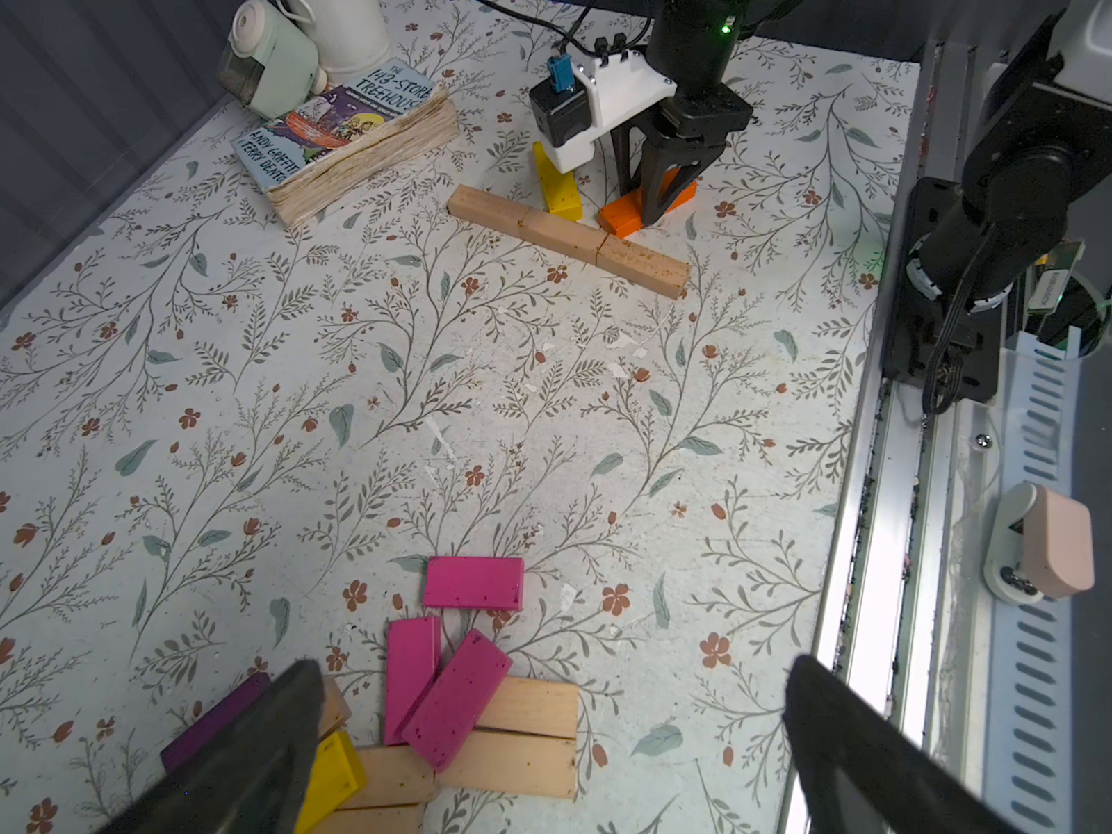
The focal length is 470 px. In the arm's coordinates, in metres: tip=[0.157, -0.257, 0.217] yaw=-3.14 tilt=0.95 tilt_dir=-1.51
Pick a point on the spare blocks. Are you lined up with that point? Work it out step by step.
Spare blocks: at (471, 581)
Where the gripper would land, going straight down: (577, 676)
Offset right in the image ≈ -0.064 m
Offset up in the image ≈ 0.049 m
Image right, in the arm's axes = (cos(yaw), sin(yaw)) = (cos(-3.14), sin(-3.14)) = (-1.000, -0.002)
Image up, in the arm's axes = (-sin(yaw), cos(yaw)) = (0.002, -1.000)
Move = offset right × image right + offset up × image up = -0.064 × (-1.000, -0.002) + 0.049 × (0.002, -1.000) = (0.064, -0.049) m
Goal = tip + move = (0.157, -0.257) + (0.064, -0.049) = (0.221, -0.306) m
Distance to move = √(0.064² + (-0.049)²) = 0.081 m
Lined up (within 0.02 m)? 0.081 ≥ 0.02, so no
